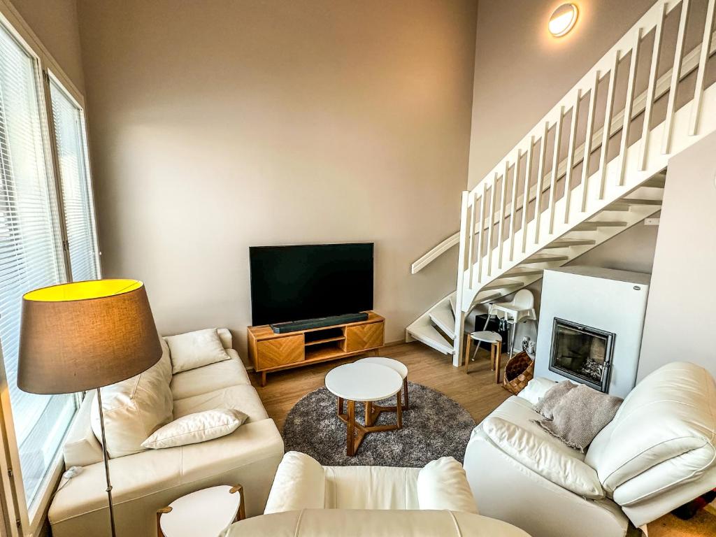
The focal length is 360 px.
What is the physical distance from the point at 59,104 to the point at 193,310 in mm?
1817

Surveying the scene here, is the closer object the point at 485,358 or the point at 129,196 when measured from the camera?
the point at 129,196

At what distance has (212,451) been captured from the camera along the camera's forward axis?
5.63 ft

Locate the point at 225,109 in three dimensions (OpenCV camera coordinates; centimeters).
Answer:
(-115, -138, 311)

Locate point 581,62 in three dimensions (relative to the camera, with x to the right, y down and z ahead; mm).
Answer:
(2123, -1957, 3402)

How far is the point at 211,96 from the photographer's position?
305cm

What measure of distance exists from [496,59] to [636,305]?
10.1 feet

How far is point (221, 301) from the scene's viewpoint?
3.35m

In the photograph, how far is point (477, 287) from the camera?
11.5 ft

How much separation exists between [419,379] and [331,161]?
2.34m

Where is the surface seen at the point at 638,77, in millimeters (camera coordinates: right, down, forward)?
(2349, -1595, 2996)

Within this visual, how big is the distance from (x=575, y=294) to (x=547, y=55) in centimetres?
248

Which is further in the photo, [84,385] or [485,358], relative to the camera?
[485,358]

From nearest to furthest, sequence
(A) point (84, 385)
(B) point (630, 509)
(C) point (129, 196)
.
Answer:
(A) point (84, 385)
(B) point (630, 509)
(C) point (129, 196)

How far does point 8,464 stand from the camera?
3.57ft

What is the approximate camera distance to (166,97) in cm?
290

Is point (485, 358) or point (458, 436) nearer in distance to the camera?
point (458, 436)

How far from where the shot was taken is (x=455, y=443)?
2492mm

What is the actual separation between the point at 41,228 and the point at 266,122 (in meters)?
2.14

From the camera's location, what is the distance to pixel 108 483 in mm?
1327

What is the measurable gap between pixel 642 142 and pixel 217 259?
3.31 m

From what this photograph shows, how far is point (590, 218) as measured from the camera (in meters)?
2.60

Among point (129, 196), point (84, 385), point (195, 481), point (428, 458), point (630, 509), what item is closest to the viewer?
point (84, 385)
